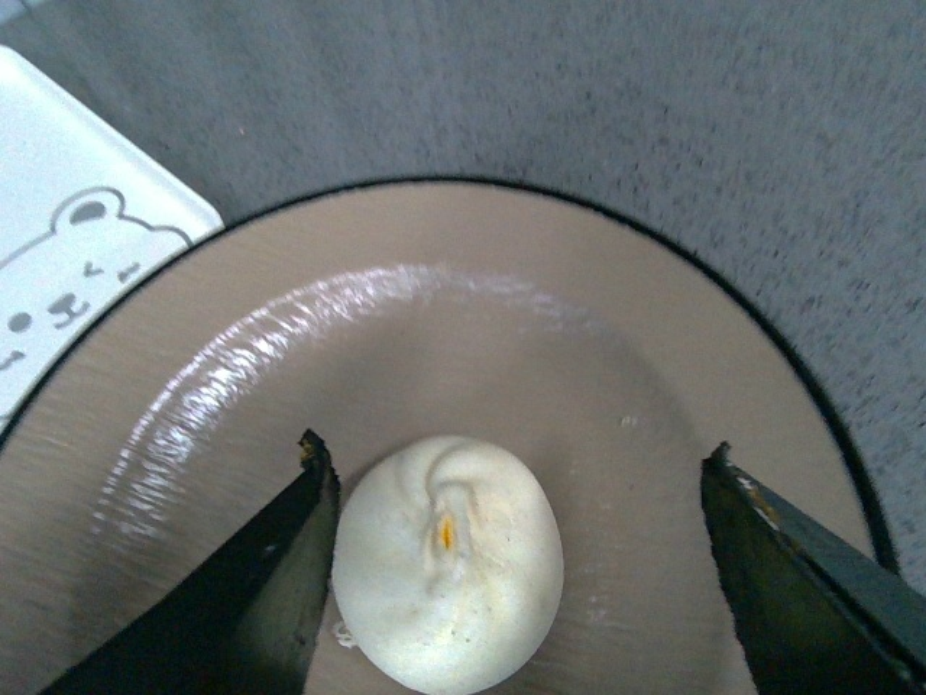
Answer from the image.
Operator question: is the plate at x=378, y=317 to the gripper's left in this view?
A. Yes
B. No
A.
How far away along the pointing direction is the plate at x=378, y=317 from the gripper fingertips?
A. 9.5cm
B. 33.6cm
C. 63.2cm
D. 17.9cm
A.
